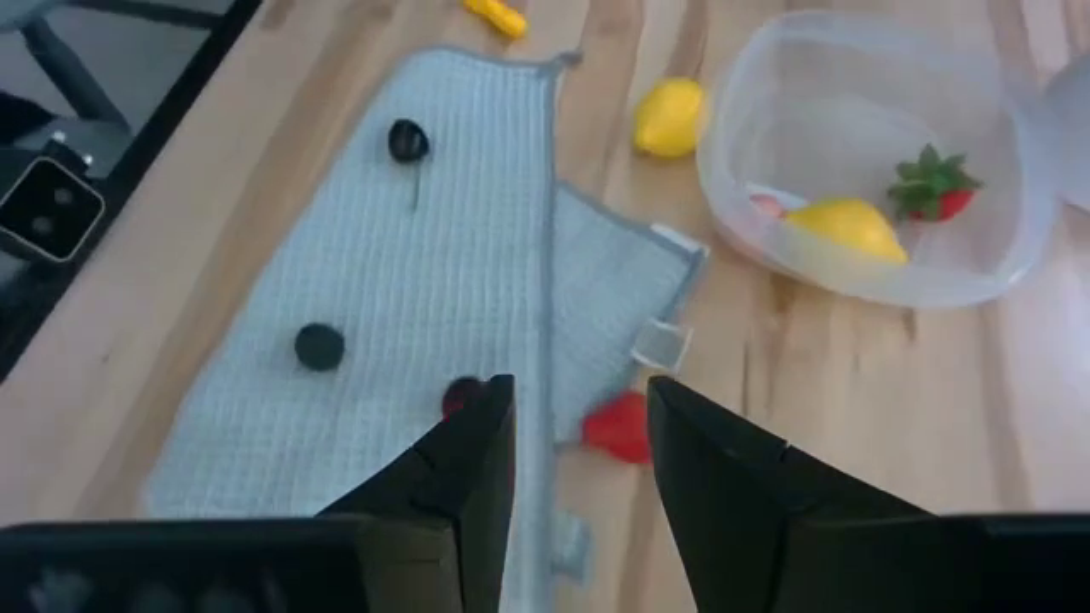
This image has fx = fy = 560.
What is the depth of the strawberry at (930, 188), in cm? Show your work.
Actual size ≈ 3.5 cm
Opposite edges: (913, 162), (949, 217)
Apparent size = sqrt((949 - 913)^2 + (217 - 162)^2) = 66 px
Depth = focal length * actual size / apparent size = 560 * 3.5 / 66 = 29.7 cm
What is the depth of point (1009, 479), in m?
0.255
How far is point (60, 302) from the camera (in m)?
0.294
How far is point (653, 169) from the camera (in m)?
0.332
